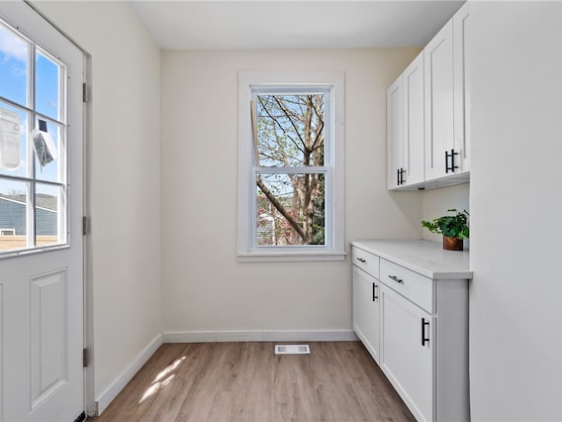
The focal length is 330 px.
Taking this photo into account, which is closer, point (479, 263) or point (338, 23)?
point (479, 263)

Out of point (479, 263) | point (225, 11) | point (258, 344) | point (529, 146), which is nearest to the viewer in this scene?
point (529, 146)

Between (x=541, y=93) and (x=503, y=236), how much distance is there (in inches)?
20.1

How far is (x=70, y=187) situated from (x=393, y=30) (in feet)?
8.53

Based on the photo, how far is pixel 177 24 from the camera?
101 inches

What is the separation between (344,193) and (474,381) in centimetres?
181

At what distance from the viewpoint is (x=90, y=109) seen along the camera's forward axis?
72.3 inches

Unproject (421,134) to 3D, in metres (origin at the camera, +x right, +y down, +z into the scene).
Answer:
(0.95, -0.52, 2.28)

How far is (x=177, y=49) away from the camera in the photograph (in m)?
2.95

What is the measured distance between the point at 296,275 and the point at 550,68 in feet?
7.56

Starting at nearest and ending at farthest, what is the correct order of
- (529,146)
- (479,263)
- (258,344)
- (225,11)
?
1. (529,146)
2. (479,263)
3. (225,11)
4. (258,344)

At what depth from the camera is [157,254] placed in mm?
2870

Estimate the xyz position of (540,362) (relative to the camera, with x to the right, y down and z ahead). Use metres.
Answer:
(0.84, 0.49, 1.09)

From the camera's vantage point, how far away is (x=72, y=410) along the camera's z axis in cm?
172

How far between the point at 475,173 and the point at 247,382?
73.4 inches

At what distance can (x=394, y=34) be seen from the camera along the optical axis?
2759 millimetres

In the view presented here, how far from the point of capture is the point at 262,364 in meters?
2.51

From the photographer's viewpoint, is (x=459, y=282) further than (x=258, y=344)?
No

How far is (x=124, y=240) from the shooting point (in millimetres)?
2218

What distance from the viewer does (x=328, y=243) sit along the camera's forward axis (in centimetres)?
307

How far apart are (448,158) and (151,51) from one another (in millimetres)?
2416

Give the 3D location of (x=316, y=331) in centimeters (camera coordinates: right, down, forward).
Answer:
(31, 107, 295)
